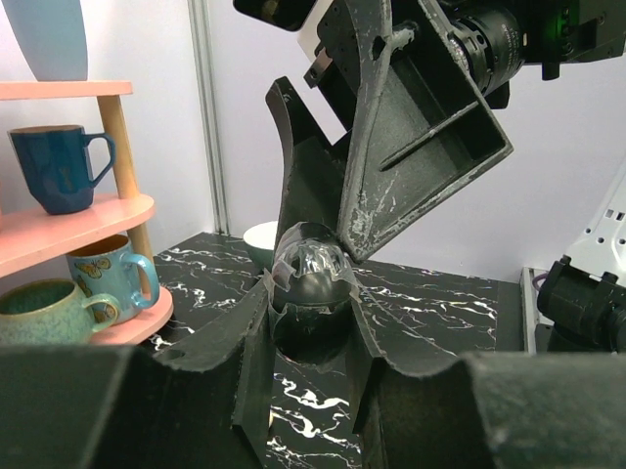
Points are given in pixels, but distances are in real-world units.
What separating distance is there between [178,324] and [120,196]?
0.219 m

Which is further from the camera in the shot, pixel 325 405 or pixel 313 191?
pixel 325 405

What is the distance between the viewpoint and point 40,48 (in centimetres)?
43.0

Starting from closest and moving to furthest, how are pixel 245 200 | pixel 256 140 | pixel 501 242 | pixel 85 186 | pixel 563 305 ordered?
pixel 563 305 → pixel 85 186 → pixel 501 242 → pixel 256 140 → pixel 245 200

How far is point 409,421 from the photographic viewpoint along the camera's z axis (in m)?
0.048

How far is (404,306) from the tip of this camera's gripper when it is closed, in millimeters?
523

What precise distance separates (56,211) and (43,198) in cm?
2.2

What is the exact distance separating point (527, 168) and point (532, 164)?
0.034 ft

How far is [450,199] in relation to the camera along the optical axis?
2.538 ft

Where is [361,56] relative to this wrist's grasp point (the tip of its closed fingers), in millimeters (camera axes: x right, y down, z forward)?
(21, -92, 3)

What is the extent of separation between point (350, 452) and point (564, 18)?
26.5cm

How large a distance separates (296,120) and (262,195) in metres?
0.745

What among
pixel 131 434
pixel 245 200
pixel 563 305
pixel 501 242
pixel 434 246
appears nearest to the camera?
pixel 131 434

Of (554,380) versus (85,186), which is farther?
(85,186)

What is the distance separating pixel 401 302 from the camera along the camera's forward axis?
2.143 feet

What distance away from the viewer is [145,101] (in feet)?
2.538

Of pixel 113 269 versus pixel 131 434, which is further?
pixel 113 269

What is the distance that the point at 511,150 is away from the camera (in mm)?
148

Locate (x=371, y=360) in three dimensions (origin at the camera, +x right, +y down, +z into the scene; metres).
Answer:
(0.011, 0.024, 0.074)

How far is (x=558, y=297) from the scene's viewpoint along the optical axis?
0.426 metres

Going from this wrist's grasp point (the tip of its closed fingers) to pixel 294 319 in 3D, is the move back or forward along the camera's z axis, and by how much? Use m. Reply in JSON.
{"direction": "back", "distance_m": 0.047}

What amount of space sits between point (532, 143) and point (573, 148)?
6.6cm

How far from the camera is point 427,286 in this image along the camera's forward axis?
697 mm

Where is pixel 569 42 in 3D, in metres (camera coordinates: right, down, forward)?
(0.153, -0.118, 0.227)

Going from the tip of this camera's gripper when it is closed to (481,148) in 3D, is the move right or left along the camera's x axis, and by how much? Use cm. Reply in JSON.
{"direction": "right", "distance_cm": 7.0}

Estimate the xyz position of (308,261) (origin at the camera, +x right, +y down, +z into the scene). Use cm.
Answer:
(-0.2, 0.6, 10.5)

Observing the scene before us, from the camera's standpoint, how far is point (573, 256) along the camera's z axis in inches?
16.49
